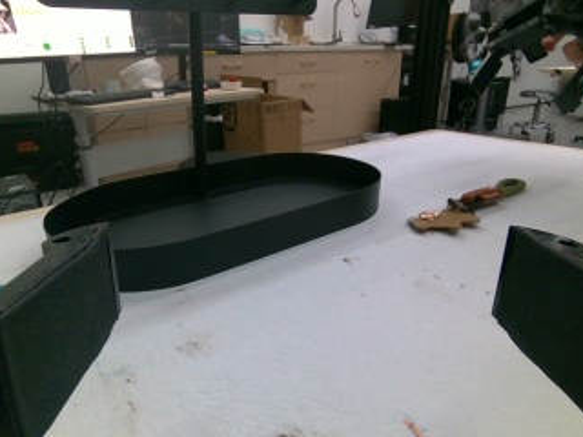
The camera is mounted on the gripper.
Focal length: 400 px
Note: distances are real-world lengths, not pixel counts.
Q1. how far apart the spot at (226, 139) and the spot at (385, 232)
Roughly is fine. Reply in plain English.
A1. The direct distance between the spot at (226, 139) and the spot at (385, 232) works out to 2.5 meters.

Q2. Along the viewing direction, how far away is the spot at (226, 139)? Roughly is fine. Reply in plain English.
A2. The spot at (226, 139) has a depth from the camera of 2.7 meters.

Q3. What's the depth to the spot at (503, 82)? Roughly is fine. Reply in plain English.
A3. From the lens, the spot at (503, 82) is about 3.6 meters away.

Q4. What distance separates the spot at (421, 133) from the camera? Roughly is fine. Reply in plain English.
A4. From the viewpoint of this photo, the spot at (421, 133) is 0.7 meters away.

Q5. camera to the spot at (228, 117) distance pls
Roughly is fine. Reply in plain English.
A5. The camera sees the spot at (228, 117) at a depth of 2.6 meters.

